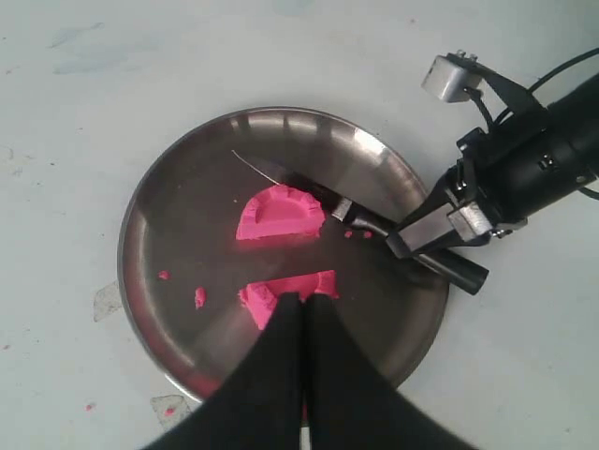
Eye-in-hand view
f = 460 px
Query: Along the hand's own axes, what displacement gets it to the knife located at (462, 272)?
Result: 0.121 m to the right, then 0.097 m down, then 0.205 m forward
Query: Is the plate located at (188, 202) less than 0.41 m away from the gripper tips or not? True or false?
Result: True
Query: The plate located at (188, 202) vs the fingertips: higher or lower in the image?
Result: Higher
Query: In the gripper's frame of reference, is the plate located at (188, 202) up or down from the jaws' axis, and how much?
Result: 0.061 m down
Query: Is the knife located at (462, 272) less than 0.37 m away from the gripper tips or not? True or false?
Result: True
